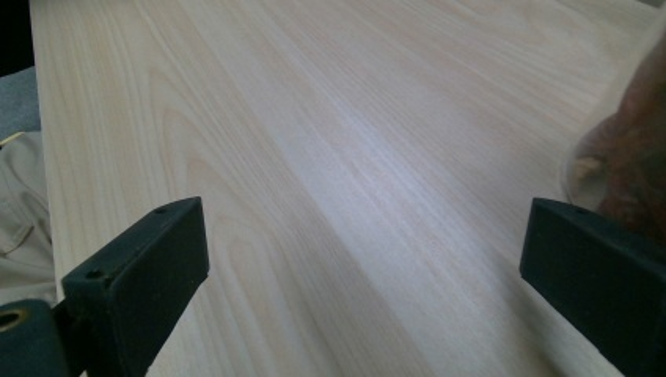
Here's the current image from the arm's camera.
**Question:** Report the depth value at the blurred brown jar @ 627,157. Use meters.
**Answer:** 0.092 m

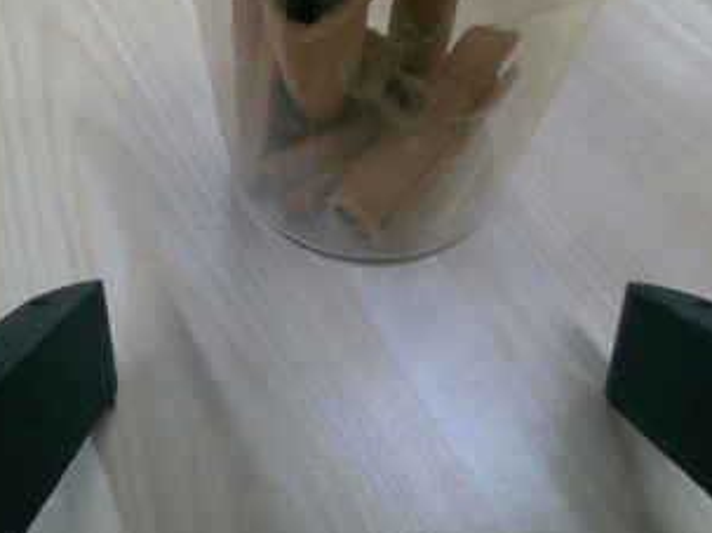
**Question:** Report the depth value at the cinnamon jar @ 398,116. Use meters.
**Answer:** 0.079 m

